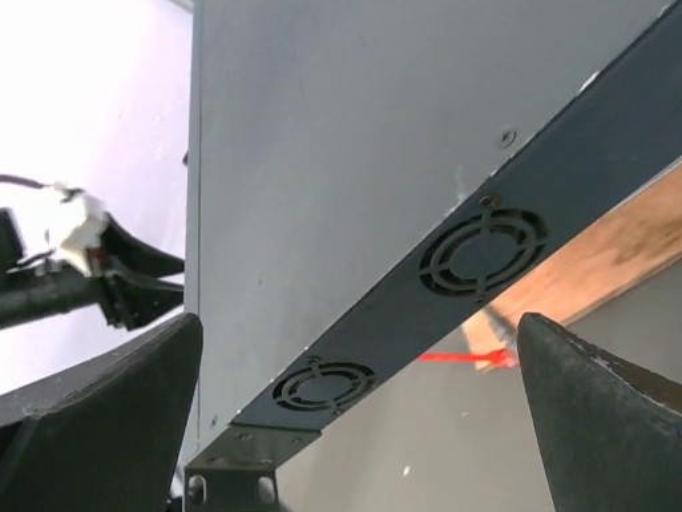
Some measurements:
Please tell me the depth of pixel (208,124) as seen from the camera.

around 33.1 cm

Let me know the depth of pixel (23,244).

around 55.4 cm

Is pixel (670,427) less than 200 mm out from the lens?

yes

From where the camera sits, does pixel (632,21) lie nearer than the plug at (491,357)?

yes

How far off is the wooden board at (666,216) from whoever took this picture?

around 37.6 cm

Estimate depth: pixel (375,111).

around 17.0 cm

